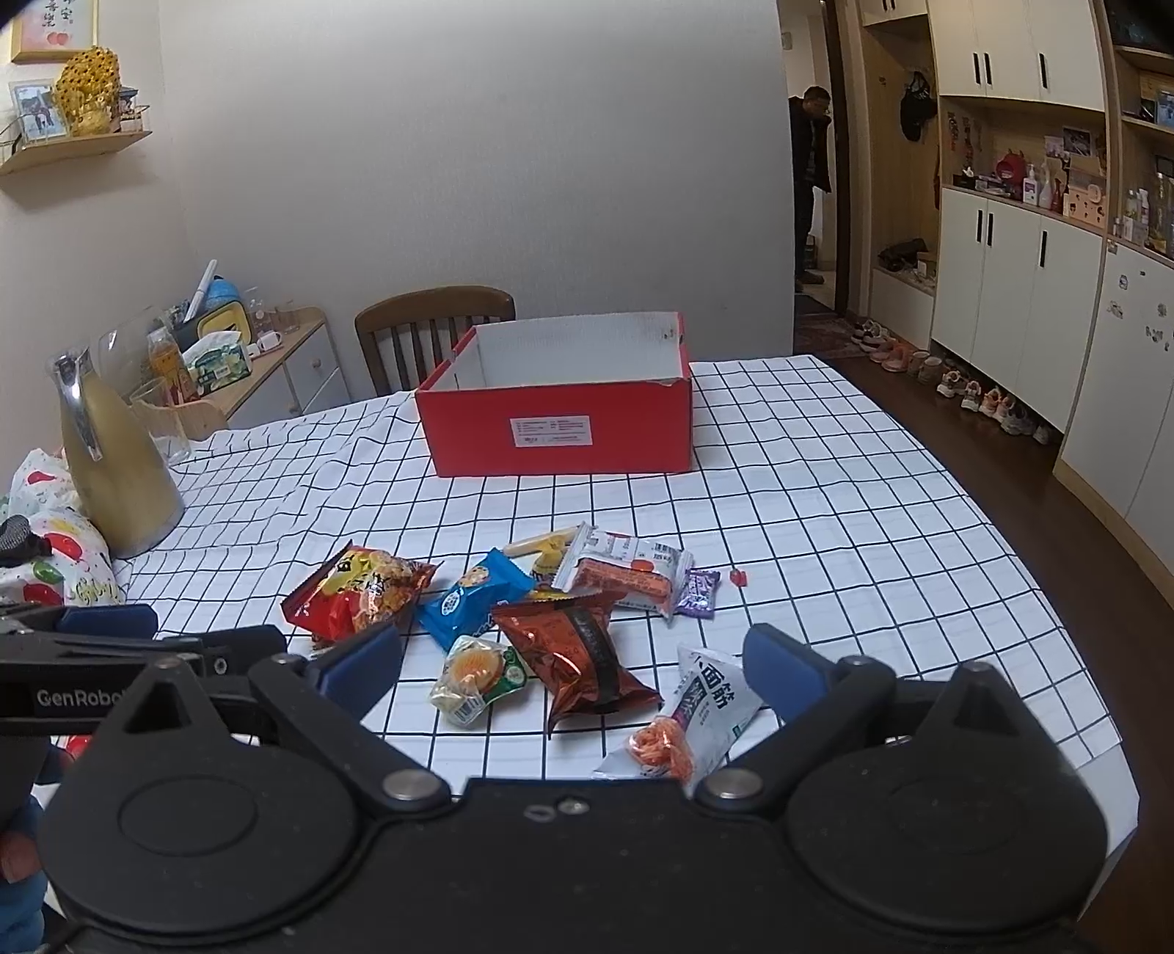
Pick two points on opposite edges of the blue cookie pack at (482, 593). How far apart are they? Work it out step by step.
True size ≈ 8.8 cm
Endpoints: (431, 635), (517, 567)
Apparent size = √((517 − 431)² + (635 − 567)²) = 110 px
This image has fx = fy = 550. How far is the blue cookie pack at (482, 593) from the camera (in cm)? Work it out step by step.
Distance = focal length × true size / apparent size = 550 × 8.8 / 110 = 44.0 cm
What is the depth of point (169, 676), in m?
0.069
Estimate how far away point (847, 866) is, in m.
0.040
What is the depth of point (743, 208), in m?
1.246
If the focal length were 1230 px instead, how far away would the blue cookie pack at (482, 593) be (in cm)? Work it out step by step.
Distance = focal length × true size / apparent size = 1230 × 8.8 / 110 = 98.4 cm
